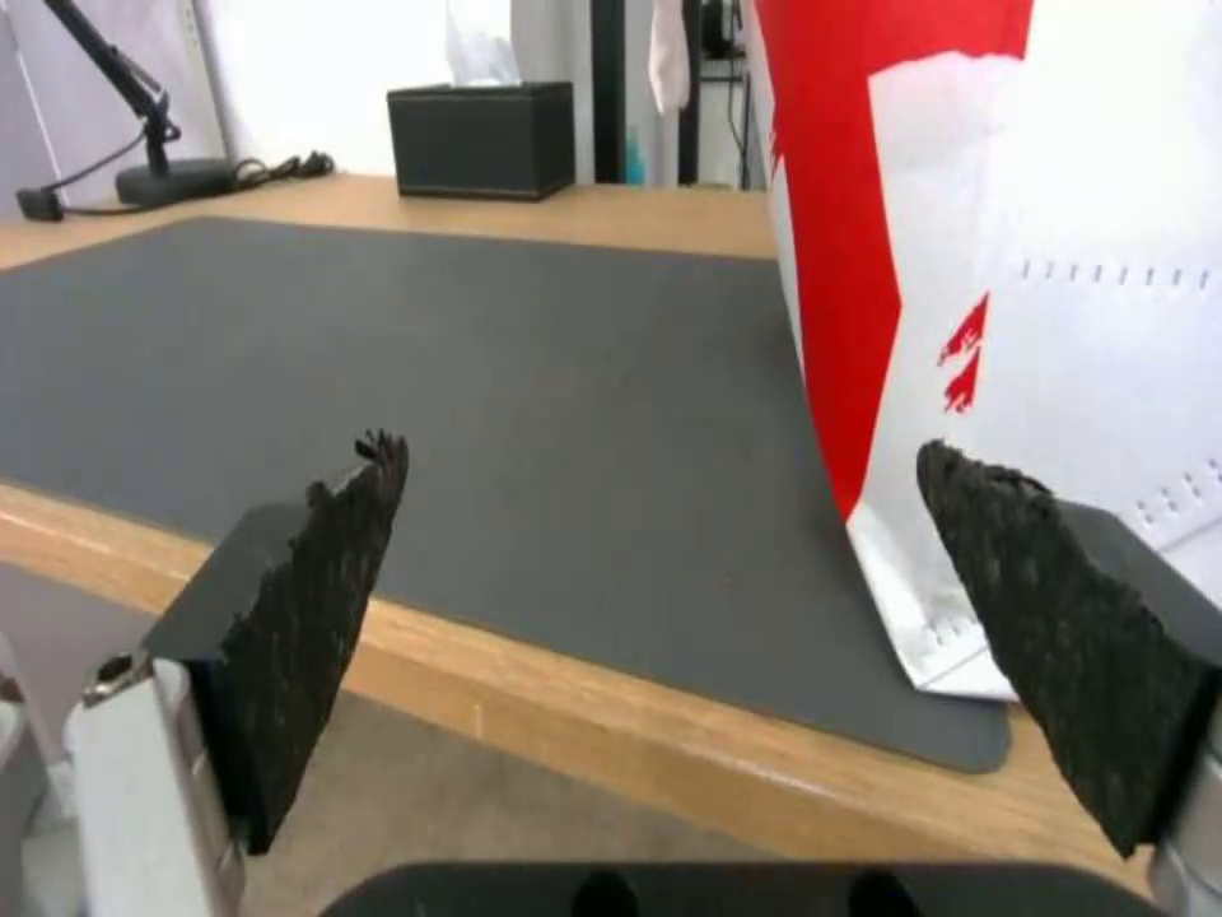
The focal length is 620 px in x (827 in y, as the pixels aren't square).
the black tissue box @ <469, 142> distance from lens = 29.4 in
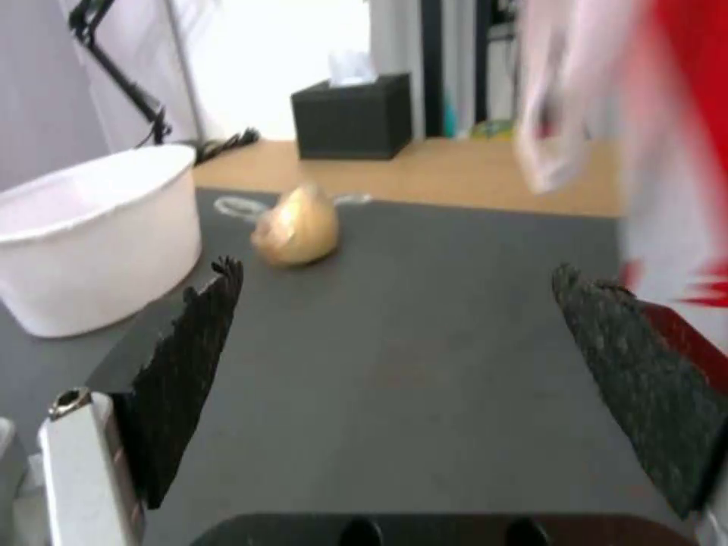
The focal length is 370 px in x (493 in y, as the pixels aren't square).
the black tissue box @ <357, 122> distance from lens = 25.7 in
